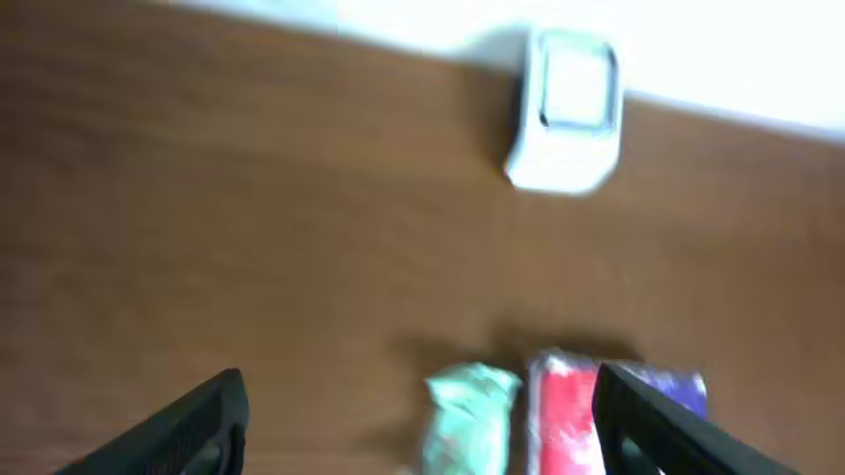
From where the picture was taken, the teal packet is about 0.287m away.
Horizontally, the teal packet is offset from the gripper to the right.
